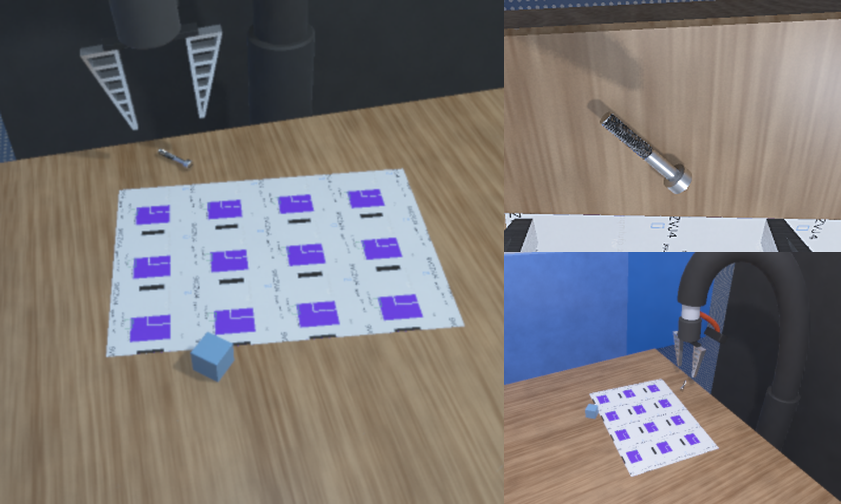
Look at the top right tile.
Input: Estimate the true distance between the spot at pixel (664, 119) and the bolt located at (672, 174). (in cm) Format: JSON
Output: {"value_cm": 2.2}
Input: What's the distance from my viewpoint to the bolt located at (672, 174)? (in cm) Format: JSON
Output: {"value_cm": 15.2}
Input: Does the gap between the lens and the spot at pixel (564, 153) exceed 26 cm? Format: JSON
Output: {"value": false}
Input: Which one's further back, the spot at pixel (736, 230) or the spot at pixel (578, 89)? Format: JSON
Output: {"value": "spot at pixel (736, 230)"}
Input: Depth reading at the spot at pixel (810, 10)? (in cm) Format: JSON
Output: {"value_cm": 13.9}
Input: What's the distance from my viewpoint to the spot at pixel (826, 155)? (in cm) Format: JSON
Output: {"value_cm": 16.7}
Input: What's the range from the camera to the spot at pixel (664, 119)? (in cm) Format: JSON
Output: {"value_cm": 14.8}
Input: How far is the spot at pixel (618, 83) from me, looking through this camera? (in cm) Format: JSON
Output: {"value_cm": 13.8}
